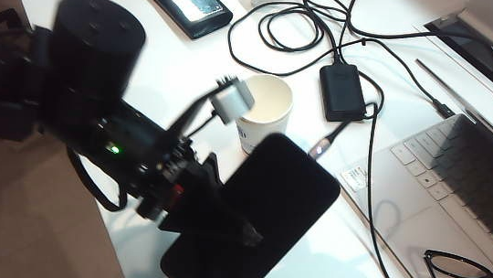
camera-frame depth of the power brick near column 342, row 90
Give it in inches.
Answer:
Somewhere near 22.6 in.
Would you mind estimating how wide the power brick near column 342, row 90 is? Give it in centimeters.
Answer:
My estimate is 5.4 cm.
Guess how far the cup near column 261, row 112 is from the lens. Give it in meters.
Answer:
0.478 m or so.
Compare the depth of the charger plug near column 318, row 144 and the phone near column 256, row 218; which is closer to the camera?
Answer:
Looks like the phone.
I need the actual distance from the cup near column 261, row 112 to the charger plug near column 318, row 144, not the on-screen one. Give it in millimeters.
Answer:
I'd say 85 mm.
